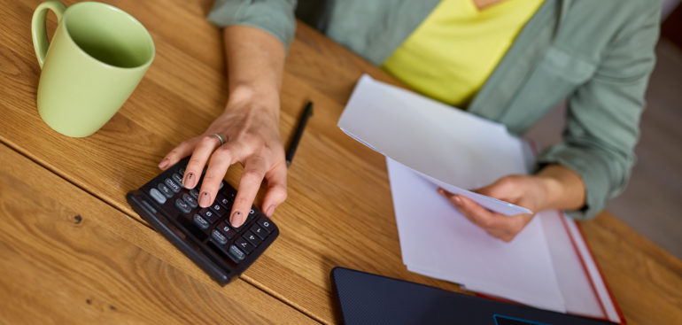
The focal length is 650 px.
Prompt: What's the depth to the point at [13, 164] (centimeters)? Number only.
Response: 48.4

Prompt: Checking: how far is the white sheet of paper @ [434, 140] from my camera right now (centimeters)? Number only.
Response: 73.0

Prompt: How far would I have to move to get from the white sheet of paper @ [434, 140] to the black pen @ [298, 133] in a straight line (centimeters)? Number only.
Response: 17.3

Prompt: I'm trying to tell which is farther from the camera, the point at [85, 169] or the black pen.
Response: black pen

Prompt: How far from the camera would you say the point at [576, 214] is (centimeters)? Number only.
Response: 77.4

Prompt: i need the depth for the point at [558, 65]
Measure in centimeters. Number only.
Response: 87.1

